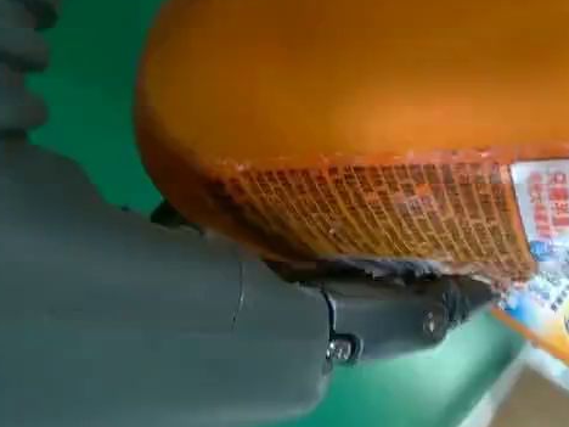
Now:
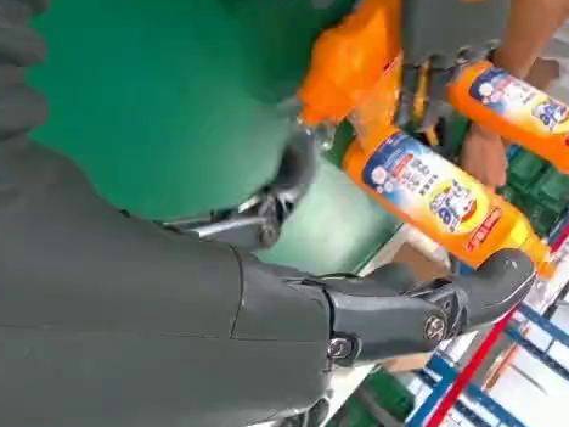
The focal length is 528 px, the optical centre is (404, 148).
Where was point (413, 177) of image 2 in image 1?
[542, 288]
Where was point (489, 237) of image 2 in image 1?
out of view
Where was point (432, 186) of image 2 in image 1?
[566, 300]
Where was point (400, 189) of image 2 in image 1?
[527, 303]
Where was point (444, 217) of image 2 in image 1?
out of view
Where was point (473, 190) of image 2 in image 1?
out of view
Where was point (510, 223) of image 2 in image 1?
out of view
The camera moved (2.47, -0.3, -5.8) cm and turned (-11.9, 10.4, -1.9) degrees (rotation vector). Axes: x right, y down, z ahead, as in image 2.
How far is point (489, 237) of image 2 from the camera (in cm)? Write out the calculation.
Match in image 1: out of view, so can't triangulate
Depth by eye ≈ 54.2 cm
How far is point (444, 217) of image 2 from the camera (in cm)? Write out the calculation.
Match in image 1: out of view, so can't triangulate
Depth by eye ≈ 55.7 cm
